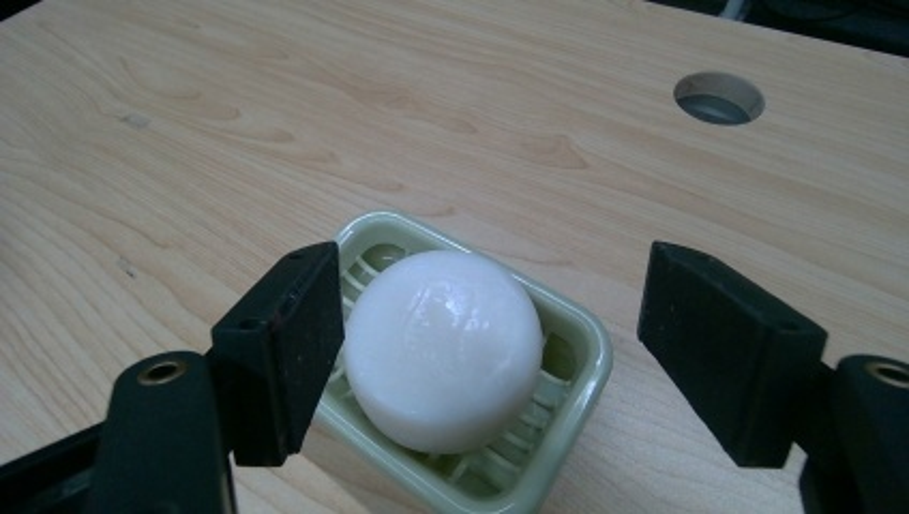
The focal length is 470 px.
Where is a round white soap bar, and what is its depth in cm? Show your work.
Pixel: (442, 345)
Edge pixels: (372, 421), (514, 279)
Apparent size = √((514 − 372)² + (421 − 279)²) = 201 px
Actual size ≈ 6.4 cm
Distance from the camera = focal length × actual size ÷ apparent size = 470 × 6.4 ÷ 201 = 15.0 cm
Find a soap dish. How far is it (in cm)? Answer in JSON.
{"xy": [494, 478], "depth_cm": 14.8}
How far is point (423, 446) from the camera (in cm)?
14.1
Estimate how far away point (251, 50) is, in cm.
34.6
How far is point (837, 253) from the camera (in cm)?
21.1
